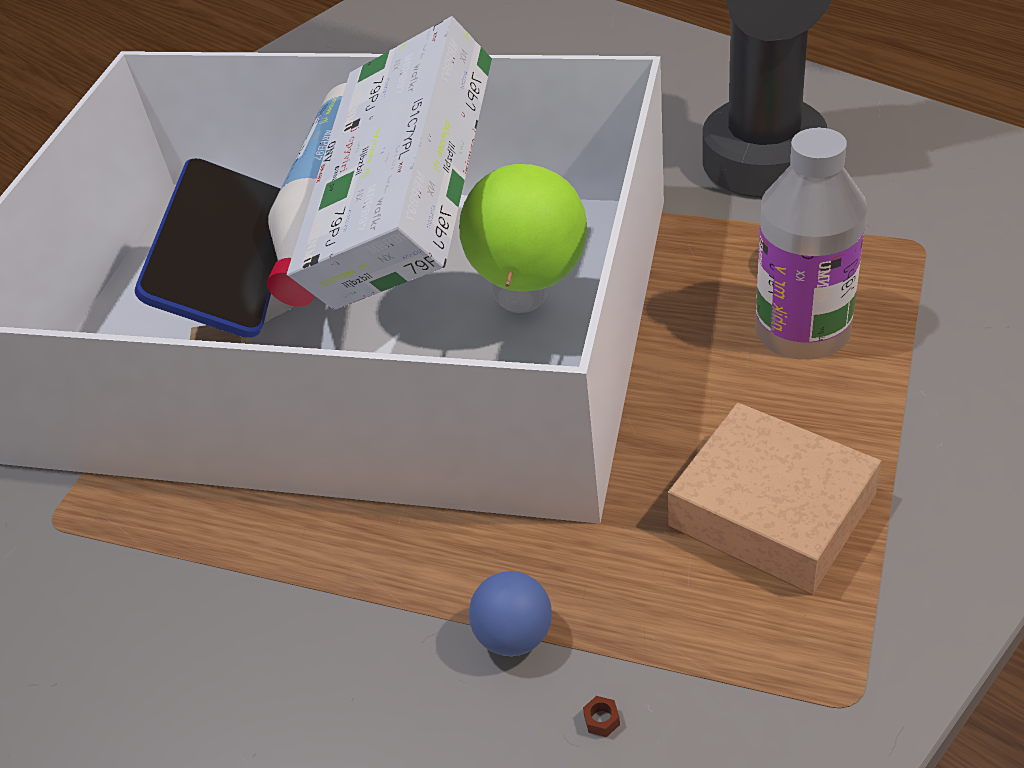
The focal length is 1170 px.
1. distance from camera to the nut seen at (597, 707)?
22.7 in.
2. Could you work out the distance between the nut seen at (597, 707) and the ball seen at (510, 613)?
2.5 in.
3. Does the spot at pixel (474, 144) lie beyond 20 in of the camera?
Yes.
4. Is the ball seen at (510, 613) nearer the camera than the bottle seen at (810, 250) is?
Yes.
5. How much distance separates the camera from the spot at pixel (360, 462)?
26.3 in.
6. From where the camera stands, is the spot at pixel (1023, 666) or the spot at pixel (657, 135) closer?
The spot at pixel (657, 135).
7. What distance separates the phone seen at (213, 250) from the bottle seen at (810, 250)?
14.4 in.
